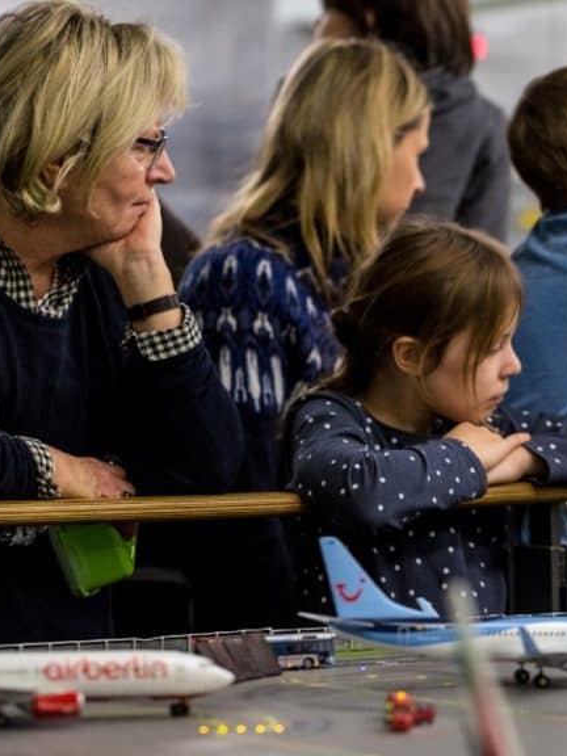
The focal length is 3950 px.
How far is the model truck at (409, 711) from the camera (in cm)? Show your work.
Endpoints: (384, 711), (436, 711)
Real span: about 4.3 cm
Apparent span = 436 - 384 = 52 px
Distance from the camera = focal length * real span / apparent span = 3950 * 4.3 / 52 = 326.6 cm
